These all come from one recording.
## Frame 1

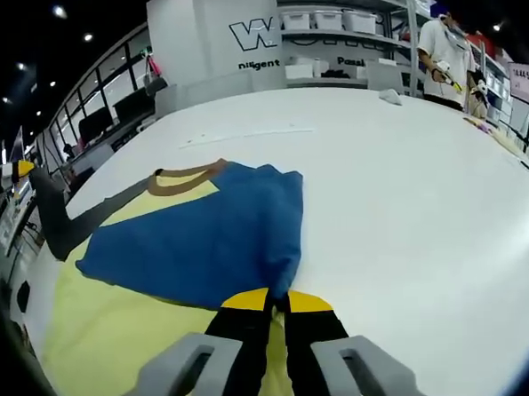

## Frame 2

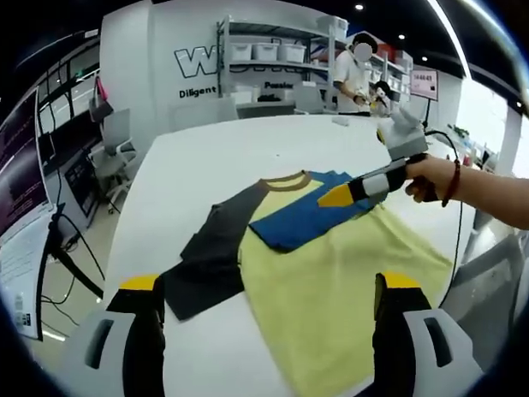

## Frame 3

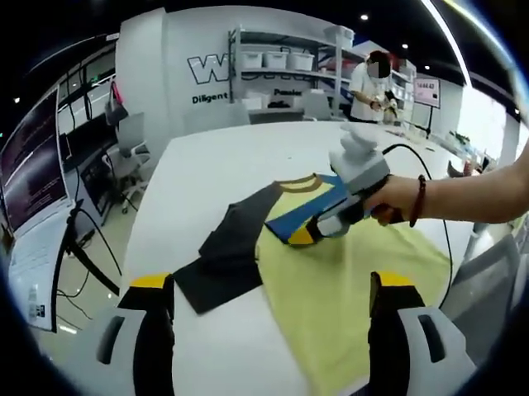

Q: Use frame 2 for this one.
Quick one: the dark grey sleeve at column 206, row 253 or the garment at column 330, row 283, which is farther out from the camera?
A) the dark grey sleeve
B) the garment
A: A)
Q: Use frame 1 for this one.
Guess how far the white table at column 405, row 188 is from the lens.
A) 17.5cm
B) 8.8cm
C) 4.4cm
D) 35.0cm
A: A)
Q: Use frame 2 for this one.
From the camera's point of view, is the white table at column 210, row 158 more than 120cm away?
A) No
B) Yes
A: A)
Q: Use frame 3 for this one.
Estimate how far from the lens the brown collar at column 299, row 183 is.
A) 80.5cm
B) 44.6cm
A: B)
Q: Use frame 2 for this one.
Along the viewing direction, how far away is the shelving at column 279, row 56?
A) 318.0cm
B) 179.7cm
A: B)
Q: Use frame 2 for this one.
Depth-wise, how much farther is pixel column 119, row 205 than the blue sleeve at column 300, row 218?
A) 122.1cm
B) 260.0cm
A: A)
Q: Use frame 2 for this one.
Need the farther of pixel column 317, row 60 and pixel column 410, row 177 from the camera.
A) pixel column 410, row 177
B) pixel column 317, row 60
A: B)
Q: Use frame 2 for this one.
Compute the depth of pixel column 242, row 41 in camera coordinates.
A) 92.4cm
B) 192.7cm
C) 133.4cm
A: B)
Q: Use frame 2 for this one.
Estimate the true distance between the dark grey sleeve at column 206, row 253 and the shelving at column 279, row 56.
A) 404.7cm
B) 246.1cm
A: B)
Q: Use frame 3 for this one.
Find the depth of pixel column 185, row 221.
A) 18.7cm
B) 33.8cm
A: B)
